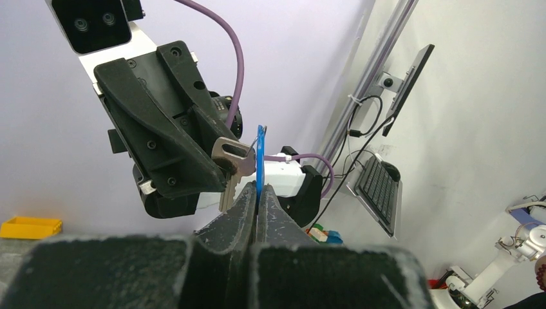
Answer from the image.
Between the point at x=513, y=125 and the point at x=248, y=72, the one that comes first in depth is the point at x=248, y=72.
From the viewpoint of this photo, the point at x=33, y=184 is 0.650 metres away.
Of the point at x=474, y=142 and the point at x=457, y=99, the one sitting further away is the point at x=474, y=142.
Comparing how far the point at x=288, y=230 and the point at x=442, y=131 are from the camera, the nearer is the point at x=288, y=230.
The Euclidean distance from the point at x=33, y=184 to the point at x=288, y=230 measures 0.804 metres.
